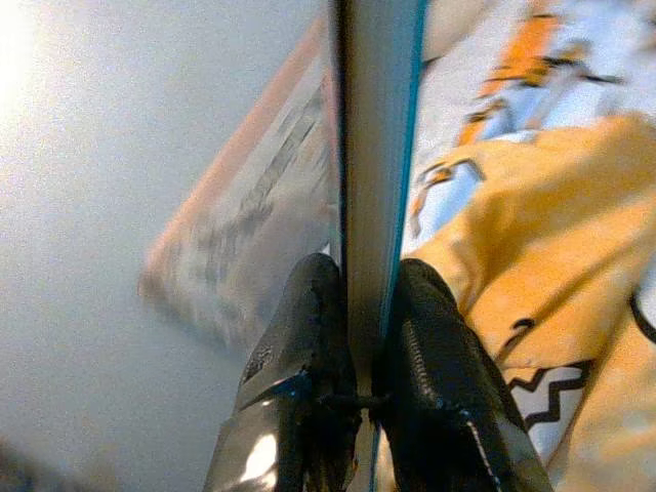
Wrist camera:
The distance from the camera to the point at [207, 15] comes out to 32.9 in.
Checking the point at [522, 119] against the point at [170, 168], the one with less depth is the point at [522, 119].
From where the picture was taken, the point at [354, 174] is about 2.5 in away.
